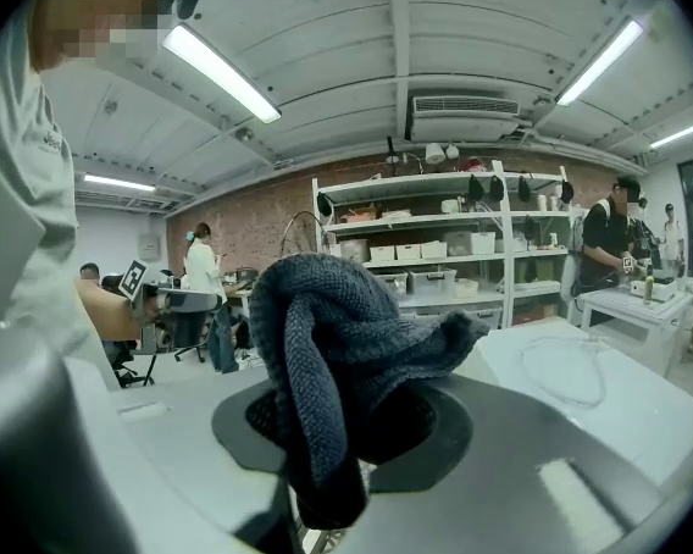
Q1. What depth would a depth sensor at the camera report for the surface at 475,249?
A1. 1.6 metres

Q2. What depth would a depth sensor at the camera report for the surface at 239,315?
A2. 2.3 metres

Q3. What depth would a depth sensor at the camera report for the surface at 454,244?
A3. 1.6 metres

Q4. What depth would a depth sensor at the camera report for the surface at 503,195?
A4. 1.4 metres

